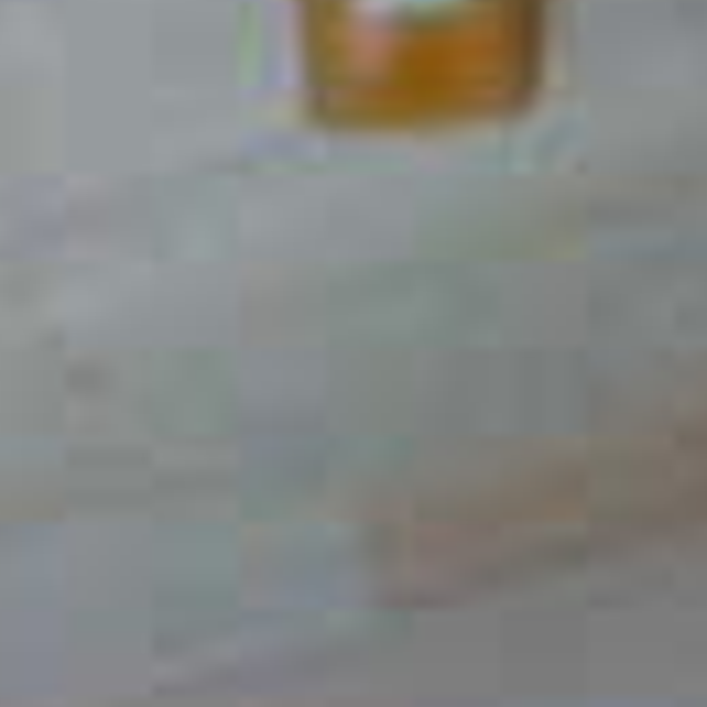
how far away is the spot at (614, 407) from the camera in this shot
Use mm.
326 mm
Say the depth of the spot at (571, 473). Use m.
0.334 m
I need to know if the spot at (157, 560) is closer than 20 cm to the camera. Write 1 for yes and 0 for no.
0
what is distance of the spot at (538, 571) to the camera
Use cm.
34.8 cm
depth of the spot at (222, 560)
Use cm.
34.9 cm
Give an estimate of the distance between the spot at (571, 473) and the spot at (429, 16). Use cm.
11.4 cm
